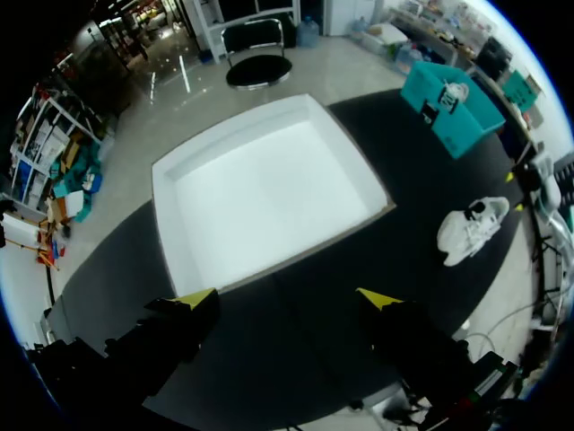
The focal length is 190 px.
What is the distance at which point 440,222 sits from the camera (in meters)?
0.347

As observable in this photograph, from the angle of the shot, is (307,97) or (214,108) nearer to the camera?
(307,97)

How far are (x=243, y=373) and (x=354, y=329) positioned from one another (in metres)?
0.253

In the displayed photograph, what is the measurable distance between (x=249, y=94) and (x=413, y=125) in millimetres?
783

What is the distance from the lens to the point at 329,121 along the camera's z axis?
32.8cm

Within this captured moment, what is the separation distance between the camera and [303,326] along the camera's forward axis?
1.055ft

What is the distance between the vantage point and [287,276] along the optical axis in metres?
0.347

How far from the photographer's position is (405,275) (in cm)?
32.9

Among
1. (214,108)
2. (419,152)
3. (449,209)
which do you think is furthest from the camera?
(214,108)

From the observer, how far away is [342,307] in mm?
325

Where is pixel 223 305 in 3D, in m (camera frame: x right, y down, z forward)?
(-0.128, 0.171, 0.337)

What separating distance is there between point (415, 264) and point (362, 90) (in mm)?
878

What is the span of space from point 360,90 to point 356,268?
894 millimetres

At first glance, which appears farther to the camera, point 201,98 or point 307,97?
point 201,98

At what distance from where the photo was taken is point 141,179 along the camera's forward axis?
80.1 cm

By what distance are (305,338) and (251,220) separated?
0.853 feet

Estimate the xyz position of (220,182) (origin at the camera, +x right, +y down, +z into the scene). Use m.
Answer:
(-0.152, -0.084, 0.402)

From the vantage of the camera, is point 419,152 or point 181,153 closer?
point 181,153

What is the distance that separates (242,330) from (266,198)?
0.275 m

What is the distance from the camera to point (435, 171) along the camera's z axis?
1.242ft

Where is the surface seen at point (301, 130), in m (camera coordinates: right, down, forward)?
(0.034, -0.216, 0.422)

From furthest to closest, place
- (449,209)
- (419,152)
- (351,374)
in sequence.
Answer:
1. (419,152)
2. (449,209)
3. (351,374)

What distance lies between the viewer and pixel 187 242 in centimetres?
37.1
